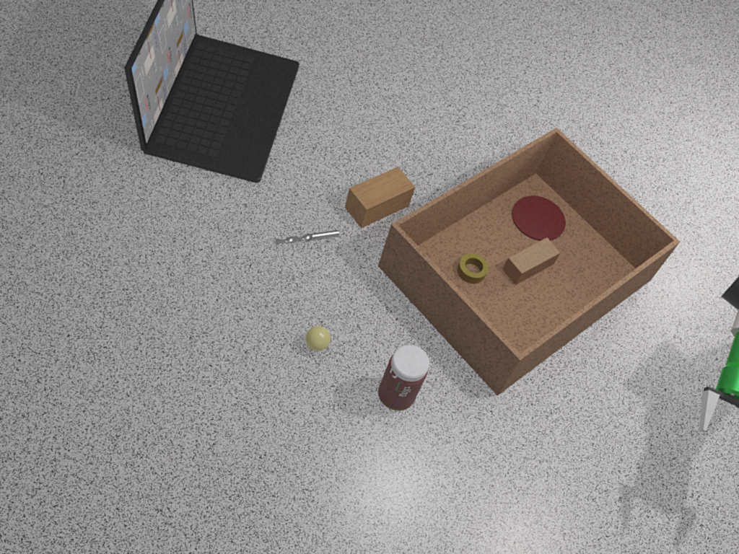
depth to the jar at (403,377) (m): 1.39
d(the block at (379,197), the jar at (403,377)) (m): 0.38
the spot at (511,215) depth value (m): 1.74
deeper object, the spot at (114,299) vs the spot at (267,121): spot at (267,121)
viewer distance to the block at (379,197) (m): 1.64
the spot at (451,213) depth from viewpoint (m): 1.66
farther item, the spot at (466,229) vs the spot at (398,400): spot at (466,229)
